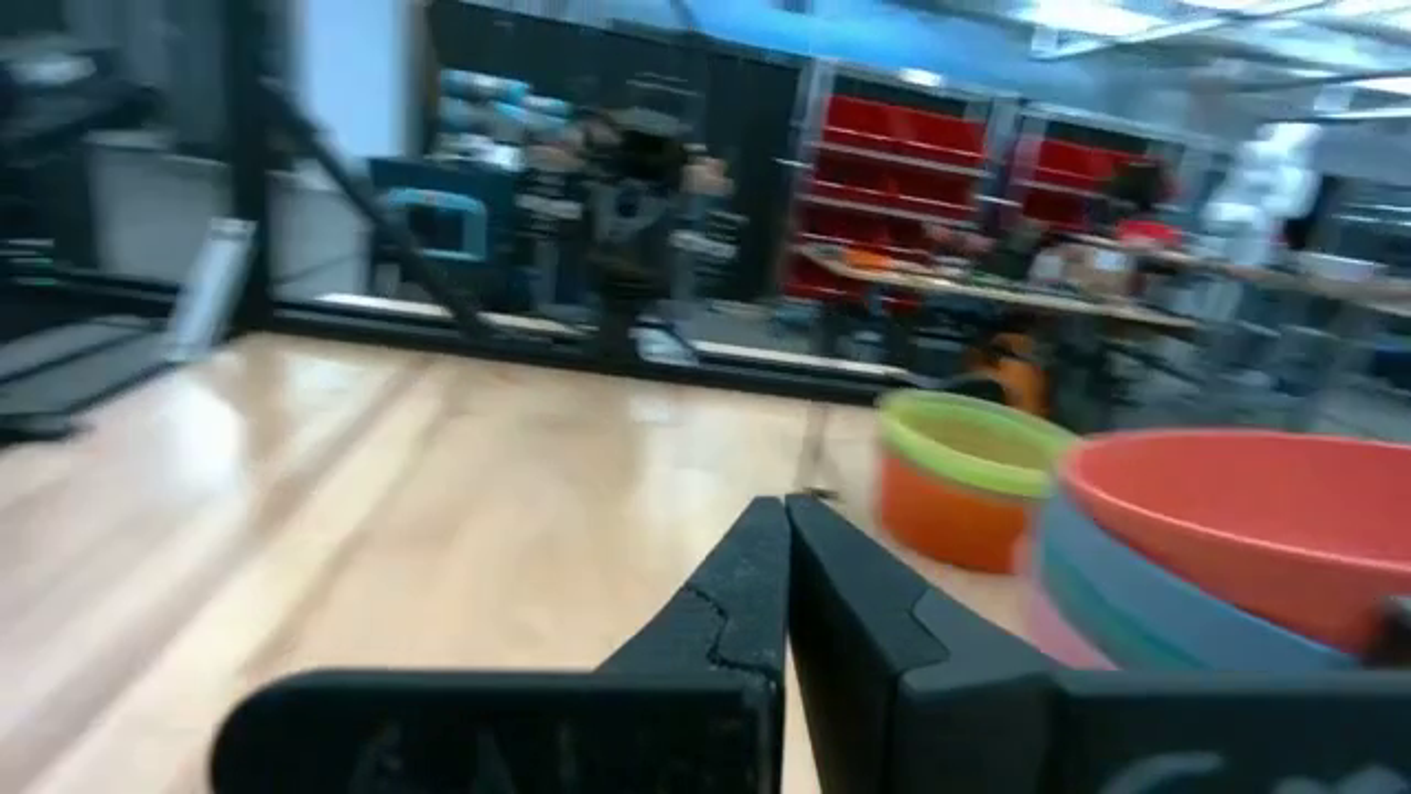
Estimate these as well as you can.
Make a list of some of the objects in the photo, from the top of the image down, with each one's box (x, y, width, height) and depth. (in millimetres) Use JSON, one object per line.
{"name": "metal shelving rack", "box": [774, 60, 240, 240], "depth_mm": 4411}
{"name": "red storage bin", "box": [822, 97, 78, 55], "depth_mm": 4384}
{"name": "metal shelving rack", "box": [1008, 104, 213, 121], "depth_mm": 4479}
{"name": "red storage bin", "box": [897, 108, 88, 60], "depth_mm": 4406}
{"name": "red storage bin", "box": [1030, 139, 79, 51], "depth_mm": 4485}
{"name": "red storage bin", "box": [809, 152, 86, 53], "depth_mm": 4458}
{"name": "red storage bin", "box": [895, 170, 82, 51], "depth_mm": 4477}
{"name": "red storage bin", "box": [1023, 187, 64, 45], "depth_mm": 4534}
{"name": "teal chair", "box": [384, 187, 103, 78], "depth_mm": 2563}
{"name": "red storage bin", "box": [803, 205, 85, 42], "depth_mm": 4524}
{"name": "wooden workbench", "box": [796, 245, 403, 88], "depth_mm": 3056}
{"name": "orange plastic bowl", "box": [875, 390, 199, 183], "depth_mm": 376}
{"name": "green plastic bowl", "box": [880, 390, 198, 108], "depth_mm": 456}
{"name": "red plastic bowl", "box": [1063, 430, 348, 223], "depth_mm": 263}
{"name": "blue plastic bowl", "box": [1038, 487, 318, 186], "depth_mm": 183}

